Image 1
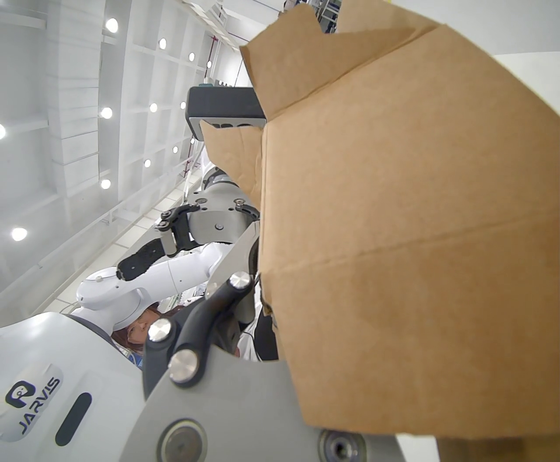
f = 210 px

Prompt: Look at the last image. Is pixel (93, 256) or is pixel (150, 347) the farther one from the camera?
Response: pixel (93, 256)

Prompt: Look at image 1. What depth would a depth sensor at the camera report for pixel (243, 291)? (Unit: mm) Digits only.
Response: 78

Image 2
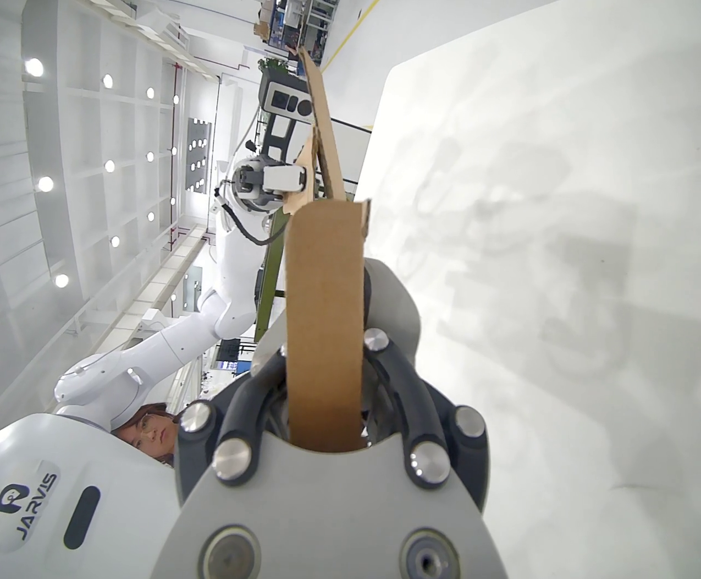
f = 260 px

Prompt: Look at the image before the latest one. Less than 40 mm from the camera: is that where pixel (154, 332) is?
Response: No.

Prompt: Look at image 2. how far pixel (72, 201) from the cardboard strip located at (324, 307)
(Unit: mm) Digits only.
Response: 6001

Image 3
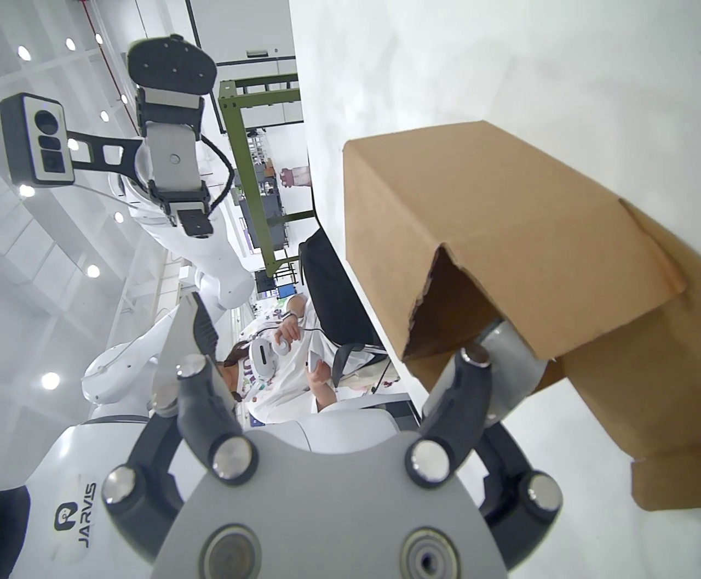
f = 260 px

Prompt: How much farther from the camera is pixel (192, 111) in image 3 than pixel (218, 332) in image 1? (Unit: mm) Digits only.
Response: 138

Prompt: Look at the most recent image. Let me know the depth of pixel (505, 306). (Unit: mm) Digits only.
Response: 67

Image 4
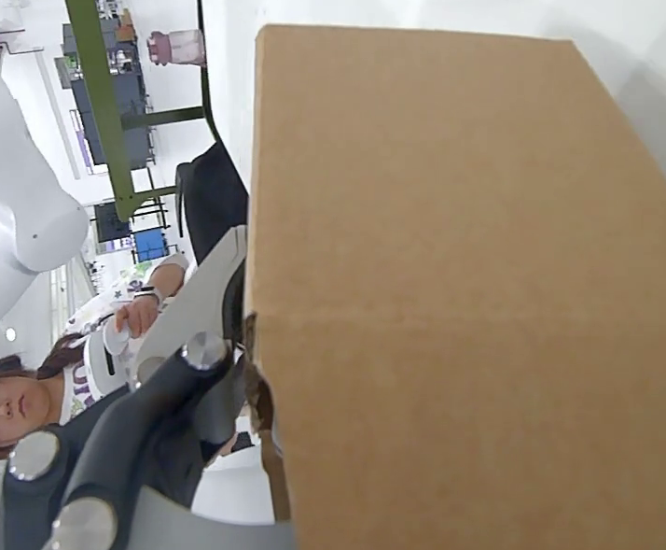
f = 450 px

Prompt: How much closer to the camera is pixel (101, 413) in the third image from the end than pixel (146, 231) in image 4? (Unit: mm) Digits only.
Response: 4690

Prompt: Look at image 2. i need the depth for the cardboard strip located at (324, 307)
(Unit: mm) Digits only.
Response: 77

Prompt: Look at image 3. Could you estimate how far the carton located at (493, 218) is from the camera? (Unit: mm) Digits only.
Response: 86

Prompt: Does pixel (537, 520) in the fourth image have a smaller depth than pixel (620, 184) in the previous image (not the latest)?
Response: Yes.

